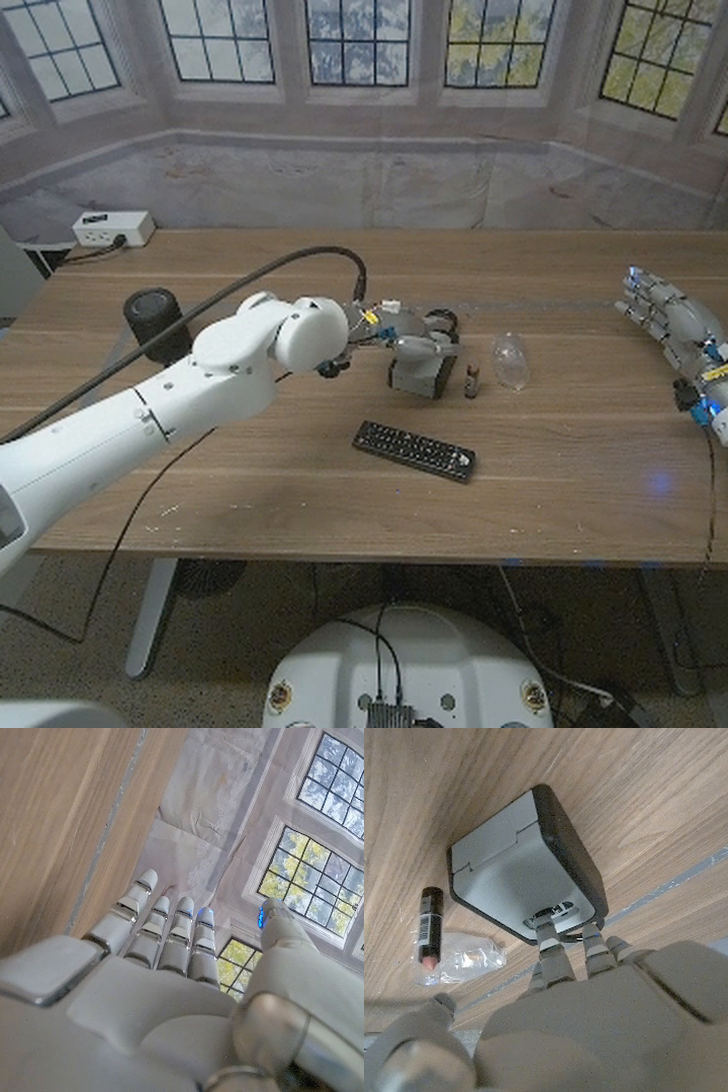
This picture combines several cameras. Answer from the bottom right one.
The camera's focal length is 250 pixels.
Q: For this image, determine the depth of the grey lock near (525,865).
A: 15.1 centimeters.
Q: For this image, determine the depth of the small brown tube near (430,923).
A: 19.2 centimeters.
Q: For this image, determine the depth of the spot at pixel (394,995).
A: 41.3 centimeters.
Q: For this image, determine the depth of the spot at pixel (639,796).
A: 17.9 centimeters.
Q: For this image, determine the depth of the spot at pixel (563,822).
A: 16.2 centimeters.
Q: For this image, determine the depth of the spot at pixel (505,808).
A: 15.6 centimeters.
